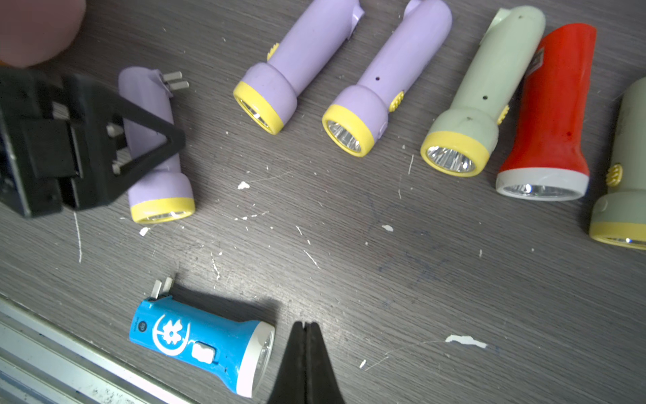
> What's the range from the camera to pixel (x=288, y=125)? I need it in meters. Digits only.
0.209
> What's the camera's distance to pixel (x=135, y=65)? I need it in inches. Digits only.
8.8
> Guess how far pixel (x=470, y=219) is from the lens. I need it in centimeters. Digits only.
19.4
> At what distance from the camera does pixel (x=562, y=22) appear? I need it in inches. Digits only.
7.5
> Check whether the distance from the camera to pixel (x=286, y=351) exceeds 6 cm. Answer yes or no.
yes
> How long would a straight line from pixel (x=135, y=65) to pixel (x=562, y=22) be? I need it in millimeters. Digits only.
387
